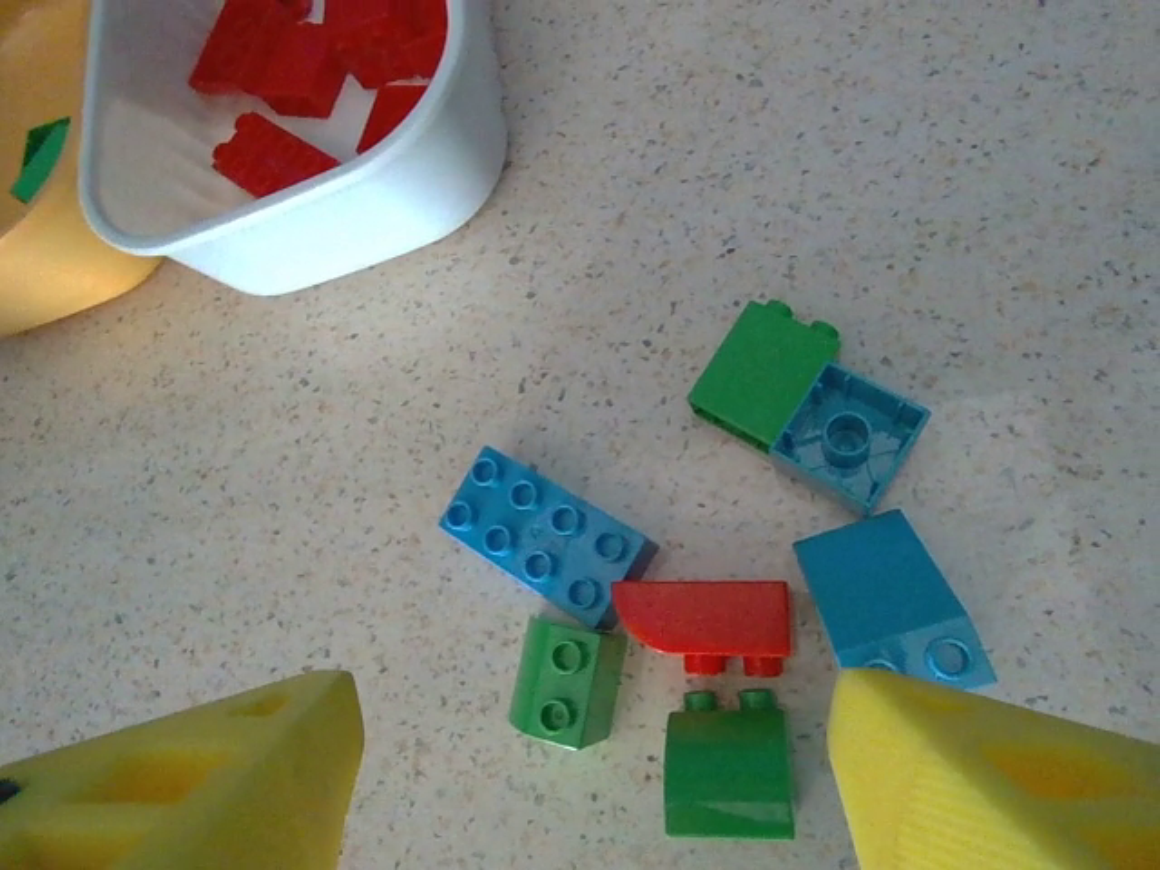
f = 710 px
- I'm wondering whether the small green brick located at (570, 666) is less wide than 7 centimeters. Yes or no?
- Yes.
